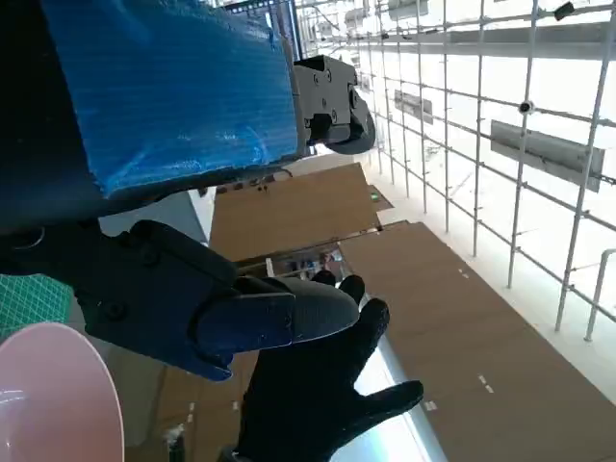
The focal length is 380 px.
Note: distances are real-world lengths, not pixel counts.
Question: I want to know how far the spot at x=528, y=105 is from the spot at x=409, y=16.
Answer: 1.98 m

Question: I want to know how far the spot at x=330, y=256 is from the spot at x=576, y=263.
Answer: 1.98 m

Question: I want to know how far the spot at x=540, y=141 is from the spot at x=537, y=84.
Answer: 0.42 m

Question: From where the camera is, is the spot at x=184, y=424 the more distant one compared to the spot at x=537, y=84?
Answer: No

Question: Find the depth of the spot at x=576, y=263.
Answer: 2.79 m

